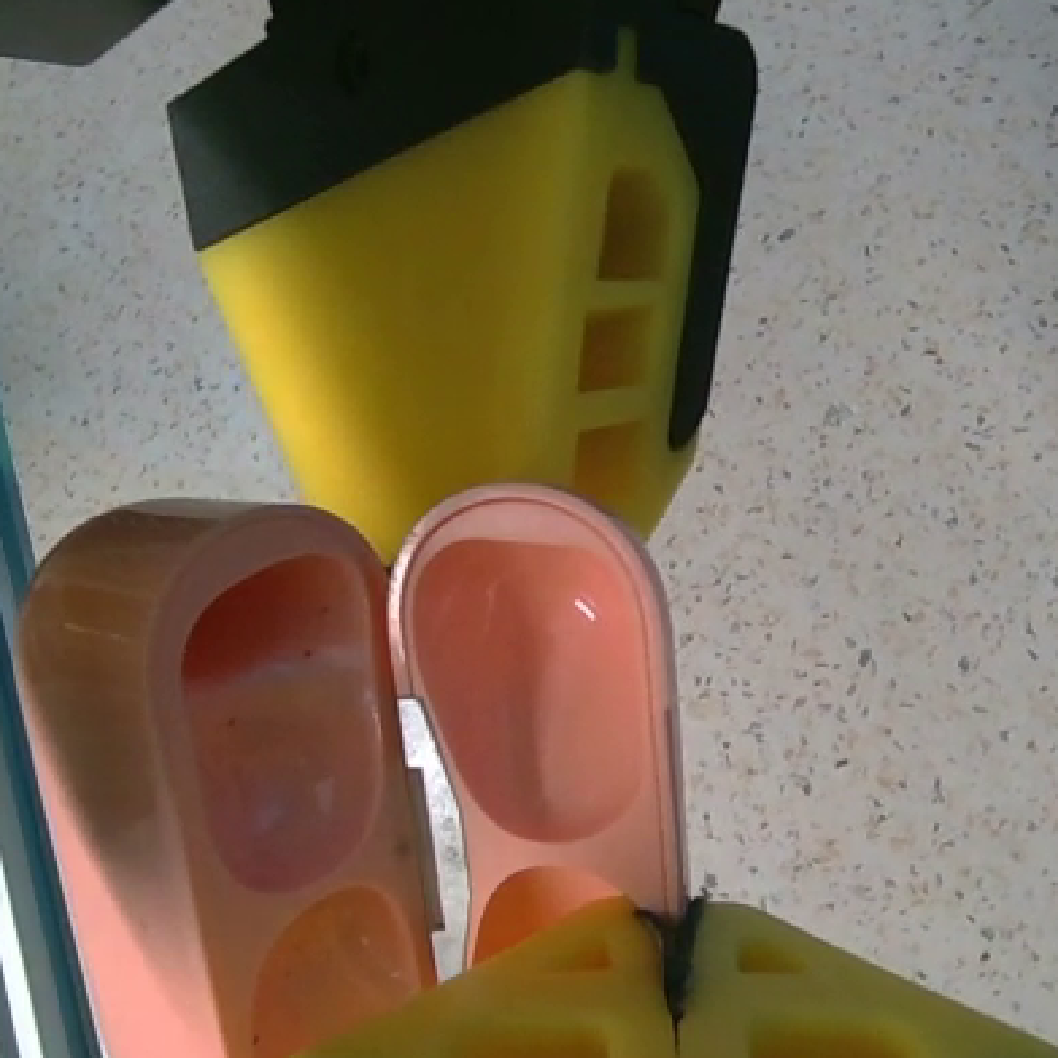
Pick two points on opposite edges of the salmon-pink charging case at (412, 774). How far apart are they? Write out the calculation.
Actual span: about 4.9 cm
Opposite edges: (56, 854), (673, 717)
Apparent span = sqrt((673 - 56)^2 + (854 - 717)^2) = 632 px
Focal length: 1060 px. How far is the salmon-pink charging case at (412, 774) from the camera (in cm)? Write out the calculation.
Distance = focal length * actual span / apparent span = 1060 * 4.9 / 632 = 8.2 cm
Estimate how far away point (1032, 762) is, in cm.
27.2
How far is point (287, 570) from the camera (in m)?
0.083
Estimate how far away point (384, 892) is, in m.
0.089
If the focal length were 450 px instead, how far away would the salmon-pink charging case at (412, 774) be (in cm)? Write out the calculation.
Distance = focal length * actual span / apparent span = 450 * 4.9 / 632 = 3.5 cm
